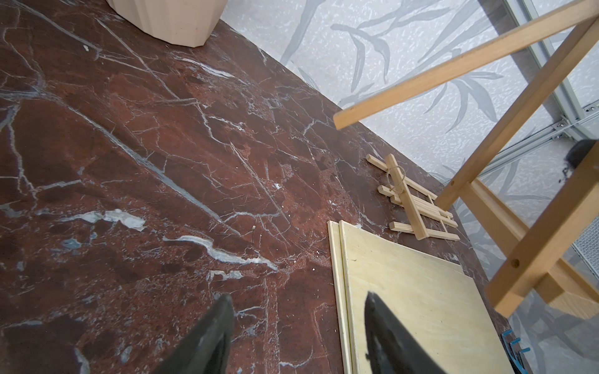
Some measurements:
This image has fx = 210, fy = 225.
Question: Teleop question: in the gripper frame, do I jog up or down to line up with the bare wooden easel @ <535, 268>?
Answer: down

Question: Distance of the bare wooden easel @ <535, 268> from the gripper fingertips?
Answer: around 0.201m

